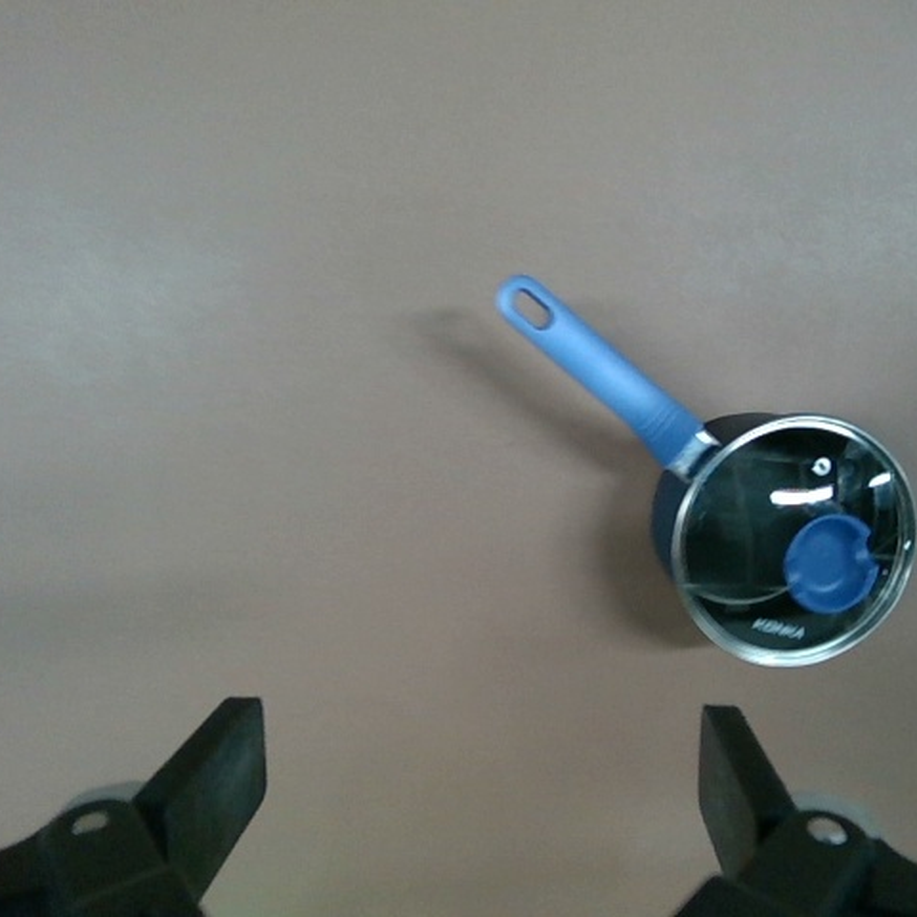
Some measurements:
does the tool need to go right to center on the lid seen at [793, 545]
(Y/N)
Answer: Y.
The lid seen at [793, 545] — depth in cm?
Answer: Approx. 46.0 centimetres.
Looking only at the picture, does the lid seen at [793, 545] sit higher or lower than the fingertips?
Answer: Higher.
